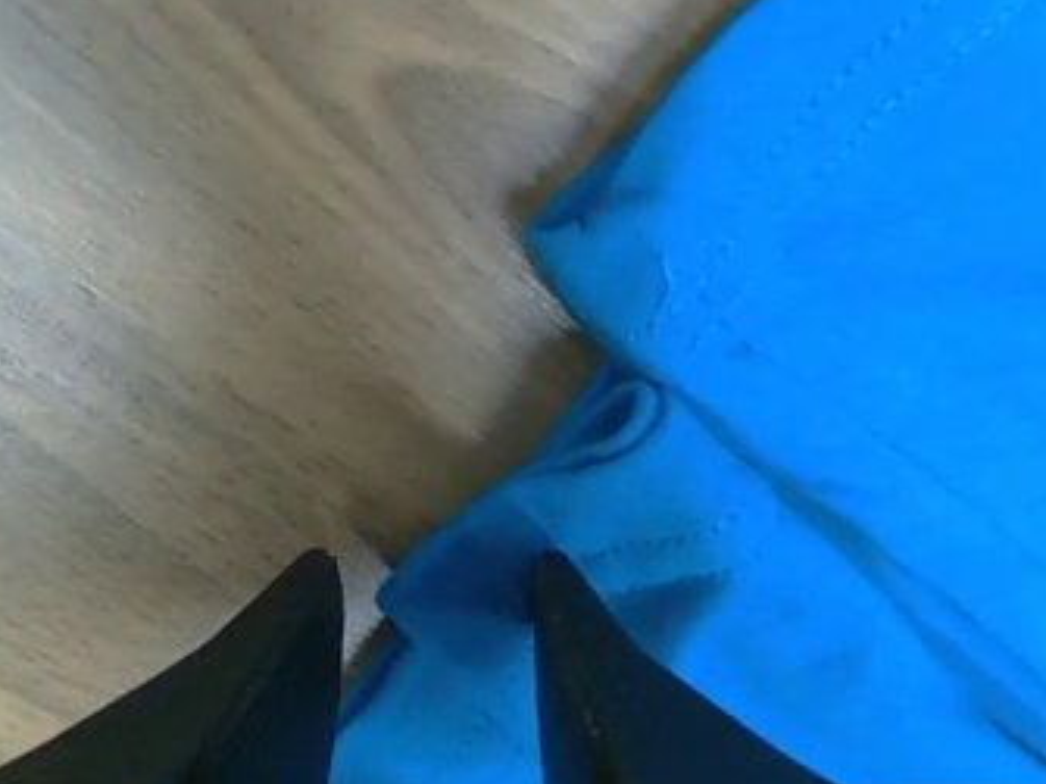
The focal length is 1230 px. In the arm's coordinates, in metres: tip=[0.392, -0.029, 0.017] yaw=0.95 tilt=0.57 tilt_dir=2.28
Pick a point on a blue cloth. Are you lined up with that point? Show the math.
Blue cloth: at (1016, 448)
Going straight down, the gripper lands at: (432, 566)
Gap right in the picture ~ 0.076 m
Gap up in the picture ~ 0.011 m
Picture right, in the arm's axes = (cos(yaw), sin(yaw)) = (cos(0.95), sin(0.95)) = (0.582, 0.813)
Picture up, in the arm's axes = (-sin(yaw), cos(yaw)) = (-0.813, 0.582)
Move = gap right * picture right + gap up * picture up = 0.076 * (0.582, 0.813) + 0.011 * (-0.813, 0.582) = (0.035, 0.068) m
Target = tip + move = (0.392, -0.029) + (0.035, 0.068) = (0.427, 0.039) m
Distance to move = sqrt(0.035**2 + 0.068**2) = 0.076 m
Lined up (within 0.02 m)? 0.076 >= 0.02, so no
